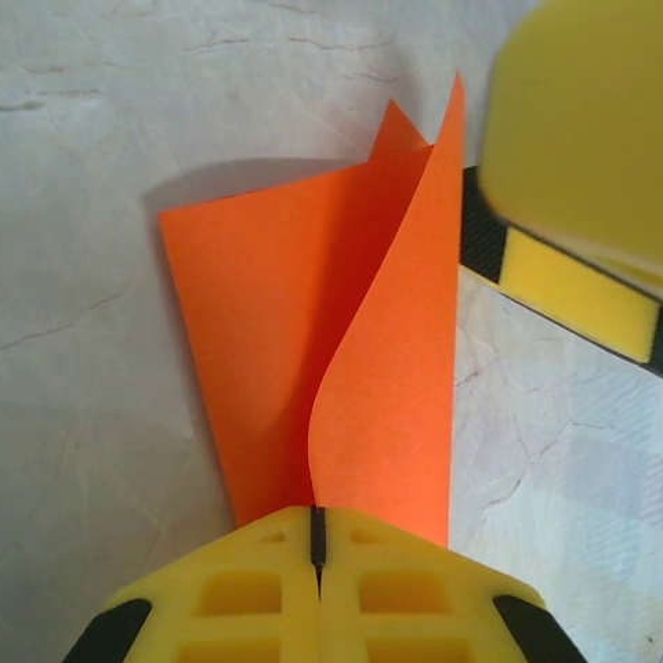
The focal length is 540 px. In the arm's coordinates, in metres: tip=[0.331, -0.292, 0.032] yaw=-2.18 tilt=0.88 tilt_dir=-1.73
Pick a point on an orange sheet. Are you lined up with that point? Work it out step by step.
Orange sheet: at (315, 283)
Going straight down, the gripper lands at: (271, 517)
Error right in the image ≈ 0.003 m
Error up in the image ≈ 0.043 m
Image right, in the arm's axes = (cos(yaw), sin(yaw)) = (cos(-2.18), sin(-2.18)) = (-0.572, -0.820)
Image up, in the arm's axes = (-sin(yaw), cos(yaw)) = (0.820, -0.572)
Move = error right × image right + error up × image up = 0.003 × (-0.572, -0.820) + 0.043 × (0.820, -0.572) = (0.034, -0.027) m
New position = tip + move = (0.331, -0.292) + (0.034, -0.027) = (0.365, -0.319) m
Distance to move = √(0.034² + (-0.027)²) = 0.043 m
Lined up (within 0.02 m)? 0.043 ≥ 0.02, so no
